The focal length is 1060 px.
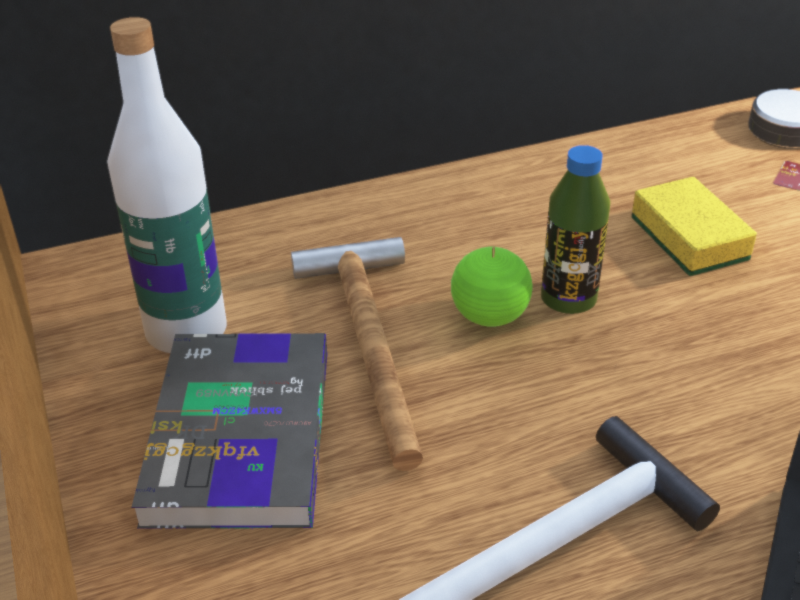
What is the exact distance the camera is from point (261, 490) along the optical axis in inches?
31.88

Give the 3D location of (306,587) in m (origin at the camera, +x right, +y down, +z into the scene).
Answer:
(-0.068, 0.208, 0.772)

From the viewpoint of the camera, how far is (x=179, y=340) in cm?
94.4

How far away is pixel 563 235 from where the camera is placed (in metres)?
0.95

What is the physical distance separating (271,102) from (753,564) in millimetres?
798

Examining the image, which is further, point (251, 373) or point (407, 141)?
point (407, 141)

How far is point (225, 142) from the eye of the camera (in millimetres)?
1316

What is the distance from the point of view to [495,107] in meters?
1.43

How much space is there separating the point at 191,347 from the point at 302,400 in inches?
4.82

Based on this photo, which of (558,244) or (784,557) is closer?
(784,557)

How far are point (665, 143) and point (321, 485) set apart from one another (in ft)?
2.08

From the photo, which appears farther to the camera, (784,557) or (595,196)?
(595,196)

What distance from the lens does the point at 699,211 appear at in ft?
3.52

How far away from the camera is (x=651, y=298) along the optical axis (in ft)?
3.35

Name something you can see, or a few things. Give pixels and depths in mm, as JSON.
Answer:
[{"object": "hammer", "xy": [580, 516], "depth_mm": 790}, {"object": "book", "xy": [235, 433], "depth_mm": 856}]

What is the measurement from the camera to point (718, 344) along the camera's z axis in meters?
0.97

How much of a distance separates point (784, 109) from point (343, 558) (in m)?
0.77

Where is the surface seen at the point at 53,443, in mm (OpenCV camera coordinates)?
(-288, 119, 885)
